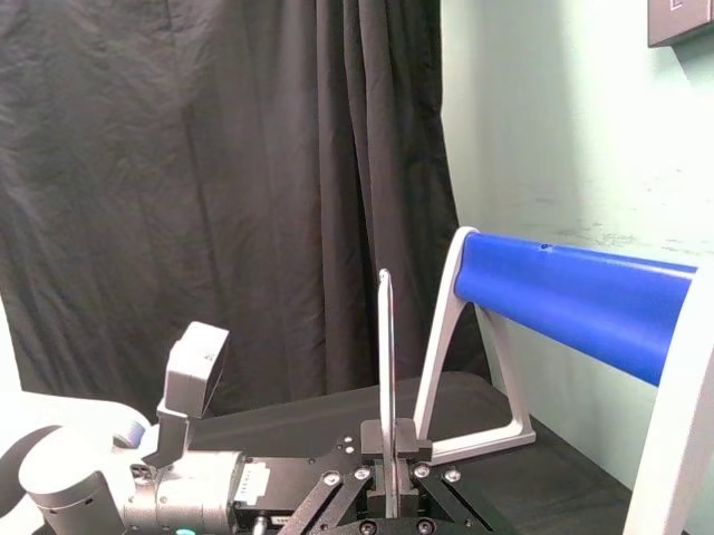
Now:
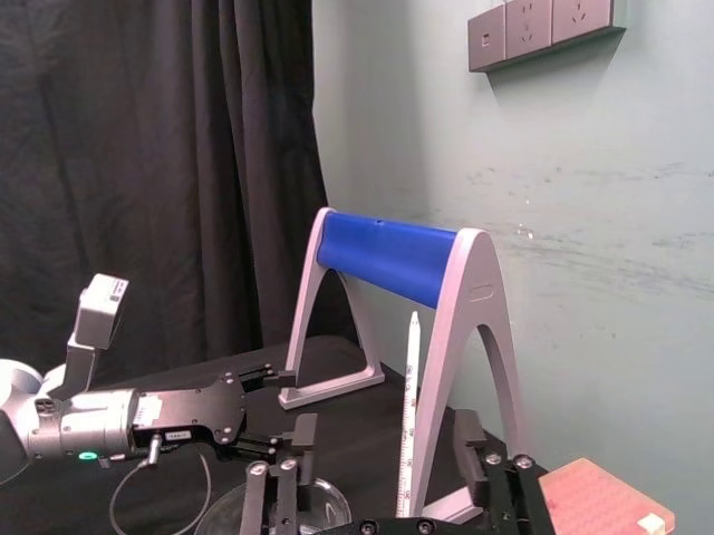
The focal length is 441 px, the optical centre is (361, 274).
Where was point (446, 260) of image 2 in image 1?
[675, 313]
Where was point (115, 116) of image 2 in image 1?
[245, 139]
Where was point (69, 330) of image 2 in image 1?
hidden
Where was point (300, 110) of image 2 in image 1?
[428, 119]
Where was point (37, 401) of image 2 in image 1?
[132, 467]
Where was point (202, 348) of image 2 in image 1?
[322, 371]
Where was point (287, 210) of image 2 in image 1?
[413, 227]
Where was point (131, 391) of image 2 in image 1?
[236, 454]
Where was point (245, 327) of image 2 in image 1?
[367, 352]
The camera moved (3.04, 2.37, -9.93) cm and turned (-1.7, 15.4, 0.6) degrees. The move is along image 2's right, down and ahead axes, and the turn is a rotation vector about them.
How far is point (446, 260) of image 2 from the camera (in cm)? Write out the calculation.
In image 1: (675, 313)
Lens distortion: small
Without the rotation = (675, 313) rotated by (1.7, -15.4, -0.6) degrees = (522, 293)
Shift in x = 522 - 446 = 76 px
Pixels from centre = 522 - 361 = 161 px
Depth = (focal length × move right - pixels from centre × move ahead) / shift = (441 × 3.04 - 161 × (-9.93)) / 76 = (1340.64 - (-1598.73)) / 76 = 2939.37 / 76 = 38.7 cm
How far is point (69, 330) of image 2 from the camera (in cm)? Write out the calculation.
In image 1: hidden, so can't triangulate
Estimated depth ≈ 119.6 cm
